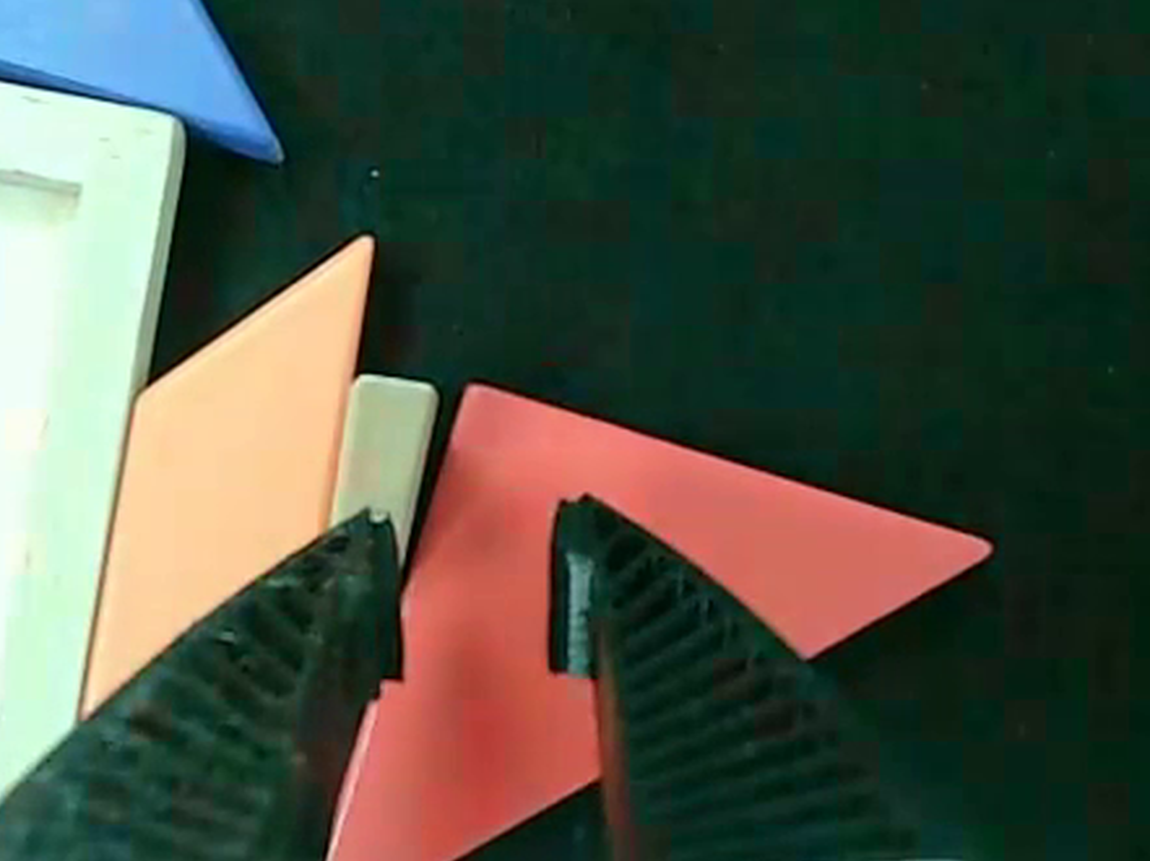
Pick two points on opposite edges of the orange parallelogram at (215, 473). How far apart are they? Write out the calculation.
Actual span ≈ 2.6 cm
Edge pixels: (122, 458), (335, 494)
Span in the image = √((335 - 122)² + (494 - 458)²) = 216 px
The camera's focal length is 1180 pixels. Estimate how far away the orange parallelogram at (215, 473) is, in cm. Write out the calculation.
Distance from the camera = focal length × actual span / span in the image = 1180 × 2.6 / 216 = 14.2 cm
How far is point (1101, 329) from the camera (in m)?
0.155
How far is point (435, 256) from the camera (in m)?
0.150
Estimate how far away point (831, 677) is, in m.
0.149
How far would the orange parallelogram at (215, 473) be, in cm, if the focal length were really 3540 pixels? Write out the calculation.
Distance from the camera = focal length × actual span / span in the image = 3540 × 2.6 / 216 = 42.6 cm
